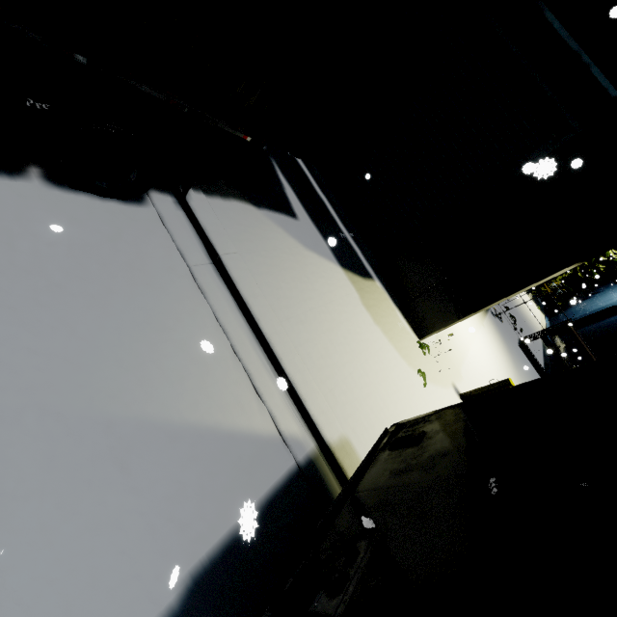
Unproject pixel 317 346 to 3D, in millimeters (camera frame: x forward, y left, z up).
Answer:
(4910, -146, -606)

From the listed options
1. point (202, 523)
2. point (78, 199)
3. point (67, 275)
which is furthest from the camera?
point (78, 199)

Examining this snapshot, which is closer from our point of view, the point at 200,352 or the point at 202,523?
the point at 202,523

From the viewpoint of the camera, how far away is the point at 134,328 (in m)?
3.46

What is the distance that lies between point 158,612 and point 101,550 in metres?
0.69

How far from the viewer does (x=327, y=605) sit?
1.70 meters

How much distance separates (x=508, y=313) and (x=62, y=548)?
18.8 m

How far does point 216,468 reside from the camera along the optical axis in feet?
10.8

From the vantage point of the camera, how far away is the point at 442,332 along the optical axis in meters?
9.20

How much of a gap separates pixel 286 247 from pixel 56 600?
496cm

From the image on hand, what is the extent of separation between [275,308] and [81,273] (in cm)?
241

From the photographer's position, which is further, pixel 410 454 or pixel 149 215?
pixel 149 215

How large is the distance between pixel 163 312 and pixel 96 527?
7.04ft

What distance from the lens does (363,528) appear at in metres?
2.16

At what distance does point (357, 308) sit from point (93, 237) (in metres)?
4.52

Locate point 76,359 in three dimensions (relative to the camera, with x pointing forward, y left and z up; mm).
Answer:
(2965, 2228, -486)

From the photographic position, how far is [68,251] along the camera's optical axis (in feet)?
11.1

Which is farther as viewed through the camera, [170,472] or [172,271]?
[172,271]

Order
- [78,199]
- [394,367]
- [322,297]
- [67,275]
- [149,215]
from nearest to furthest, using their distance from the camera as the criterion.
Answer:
[67,275]
[78,199]
[149,215]
[322,297]
[394,367]

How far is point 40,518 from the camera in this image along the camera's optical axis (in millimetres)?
2318

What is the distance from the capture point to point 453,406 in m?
3.21

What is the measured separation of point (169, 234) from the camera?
441cm

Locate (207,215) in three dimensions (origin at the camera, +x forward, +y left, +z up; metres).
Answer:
(4.68, 1.53, 1.41)
